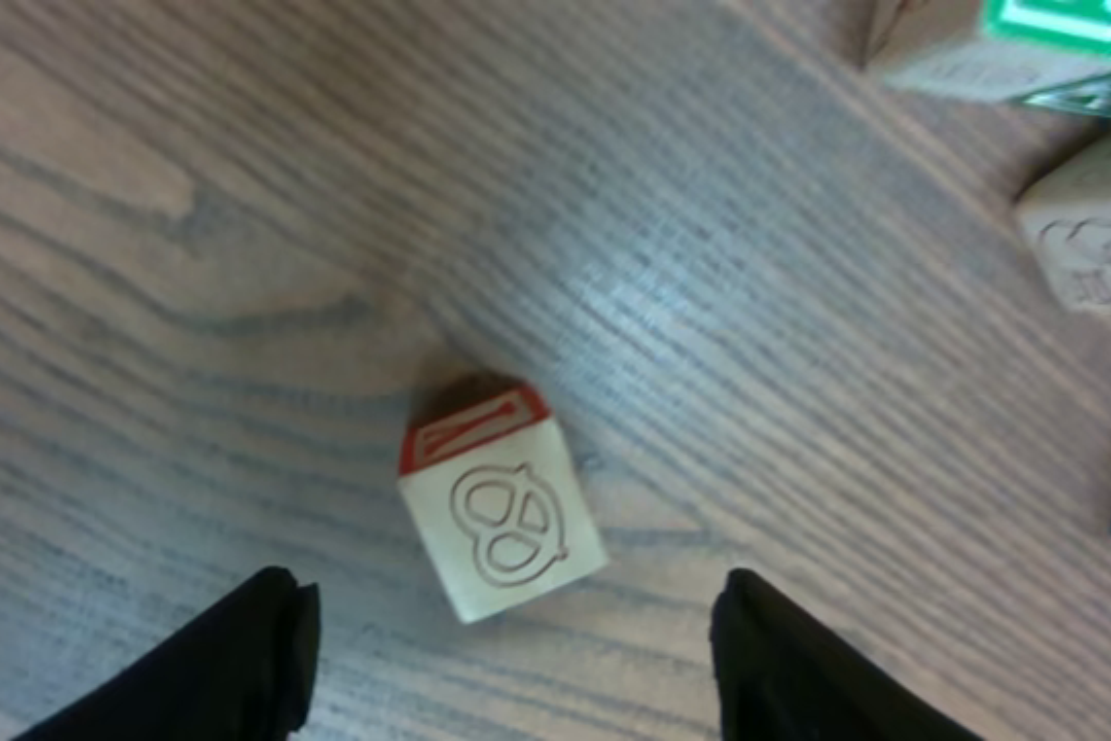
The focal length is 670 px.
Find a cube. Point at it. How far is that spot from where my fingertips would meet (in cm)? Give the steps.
Where the fingertips would meet: at (485, 608), depth ≈ 9.5 cm
Cube: at (486, 476), depth ≈ 11.6 cm
Forward = object depth − fingertip depth = 11.6 − 9.5 = 2.1 cm
Right of the fingertips ≈ 0.0 cm
Down from the fingertips ≈ -1.6 cm
Straight-line distance = √(forward² + right² + down²) = √(2.1² + 0.0² + (-1.6)²) = 2.6 cm
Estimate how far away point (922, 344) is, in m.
0.152
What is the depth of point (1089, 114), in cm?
14.3
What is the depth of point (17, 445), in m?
0.138
